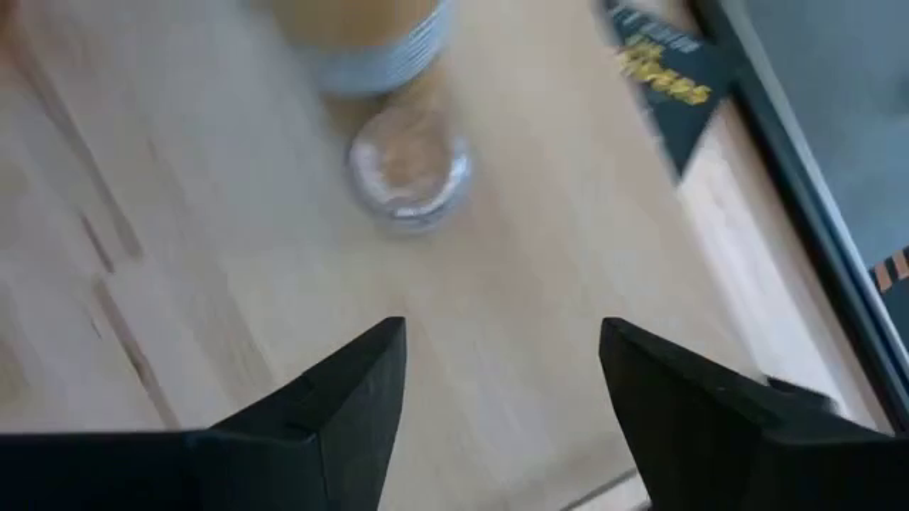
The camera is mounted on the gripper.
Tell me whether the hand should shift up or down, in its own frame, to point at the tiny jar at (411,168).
Up.
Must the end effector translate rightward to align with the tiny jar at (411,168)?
No.
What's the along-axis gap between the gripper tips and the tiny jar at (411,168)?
9.9 cm.
